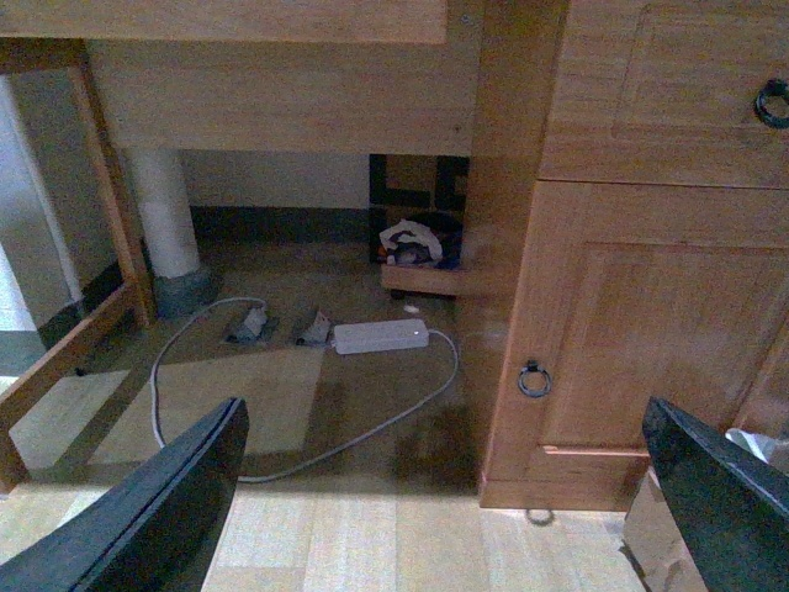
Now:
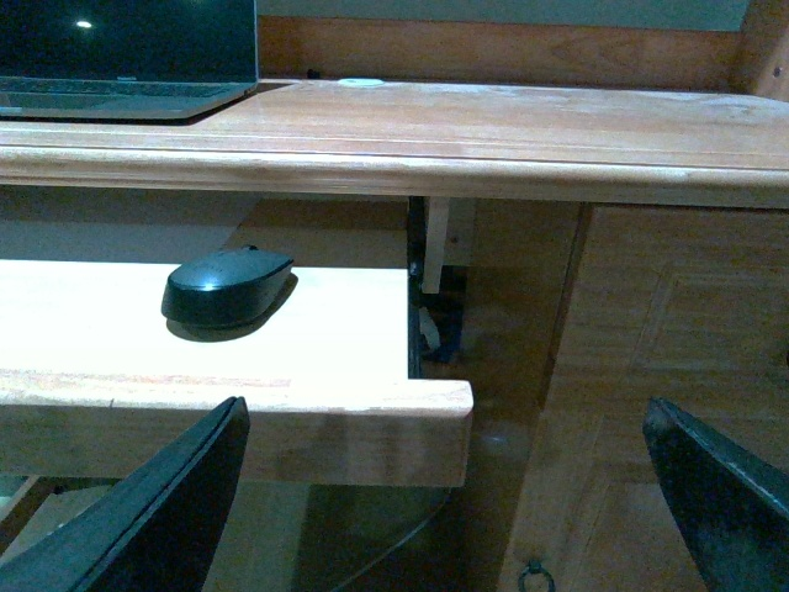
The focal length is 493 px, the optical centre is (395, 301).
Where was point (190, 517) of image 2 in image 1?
on the gripper
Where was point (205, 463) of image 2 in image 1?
on the gripper
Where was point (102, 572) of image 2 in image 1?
on the gripper
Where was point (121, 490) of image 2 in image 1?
on the gripper
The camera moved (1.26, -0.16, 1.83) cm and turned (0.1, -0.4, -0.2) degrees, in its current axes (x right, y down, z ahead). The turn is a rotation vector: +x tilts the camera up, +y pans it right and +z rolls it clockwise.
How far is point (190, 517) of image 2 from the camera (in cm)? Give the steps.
In image 1: it moves with the camera, so can't triangulate
Depth by eye: about 7.9 cm
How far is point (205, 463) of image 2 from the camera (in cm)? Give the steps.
In image 1: it moves with the camera, so can't triangulate
Depth by eye: about 8.2 cm
